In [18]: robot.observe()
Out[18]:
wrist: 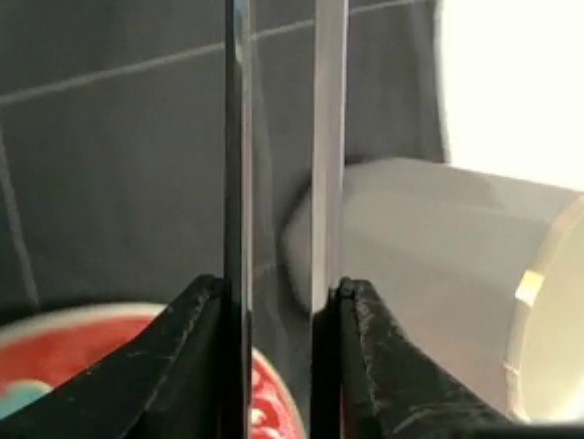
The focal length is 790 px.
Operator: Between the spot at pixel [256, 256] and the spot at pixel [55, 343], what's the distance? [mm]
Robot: 98 mm.
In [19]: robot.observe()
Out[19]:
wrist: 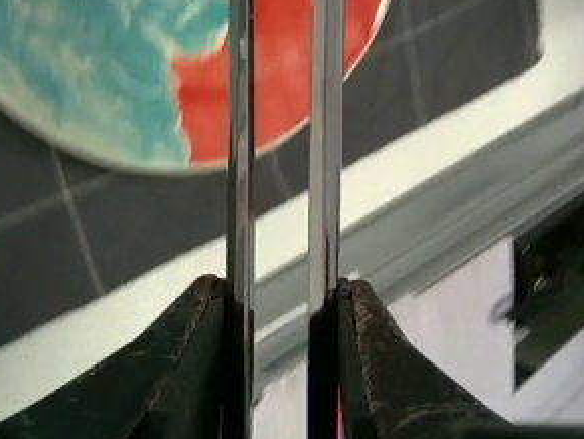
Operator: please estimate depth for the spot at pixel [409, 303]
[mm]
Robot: 444 mm.
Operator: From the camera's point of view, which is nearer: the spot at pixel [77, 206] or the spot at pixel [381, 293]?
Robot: The spot at pixel [77, 206].
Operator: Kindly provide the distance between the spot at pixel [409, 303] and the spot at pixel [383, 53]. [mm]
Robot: 142 mm.
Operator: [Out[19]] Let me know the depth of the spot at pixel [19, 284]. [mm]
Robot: 292 mm.
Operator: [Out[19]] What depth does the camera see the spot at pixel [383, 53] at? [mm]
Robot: 387 mm.
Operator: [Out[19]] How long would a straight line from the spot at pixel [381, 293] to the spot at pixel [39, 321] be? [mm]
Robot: 192 mm.
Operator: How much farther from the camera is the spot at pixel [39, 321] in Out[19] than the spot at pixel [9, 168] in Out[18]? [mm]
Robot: 74 mm.
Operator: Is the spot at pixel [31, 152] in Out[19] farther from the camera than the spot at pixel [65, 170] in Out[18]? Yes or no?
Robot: Yes.
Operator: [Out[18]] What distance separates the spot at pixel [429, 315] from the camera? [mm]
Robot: 256 mm.
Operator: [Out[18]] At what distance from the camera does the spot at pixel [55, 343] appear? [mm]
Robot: 226 mm.
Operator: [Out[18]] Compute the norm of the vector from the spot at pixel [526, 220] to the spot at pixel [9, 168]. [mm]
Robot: 155 mm.
